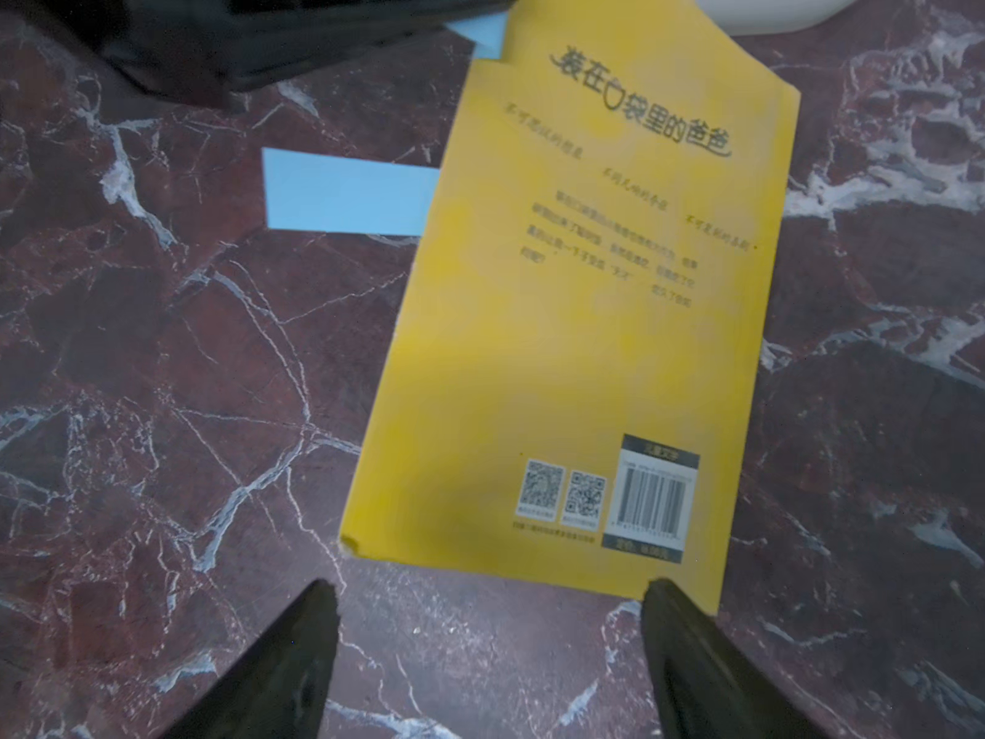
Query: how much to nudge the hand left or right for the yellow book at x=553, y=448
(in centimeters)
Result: 2.1 centimeters to the right, approximately.
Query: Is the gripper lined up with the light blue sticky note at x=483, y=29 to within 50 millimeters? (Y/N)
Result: N
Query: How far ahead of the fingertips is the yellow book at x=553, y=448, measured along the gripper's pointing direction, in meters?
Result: It's 0.051 meters.
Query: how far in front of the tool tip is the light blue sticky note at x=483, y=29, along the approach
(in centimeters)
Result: The light blue sticky note at x=483, y=29: 8.4 centimeters.
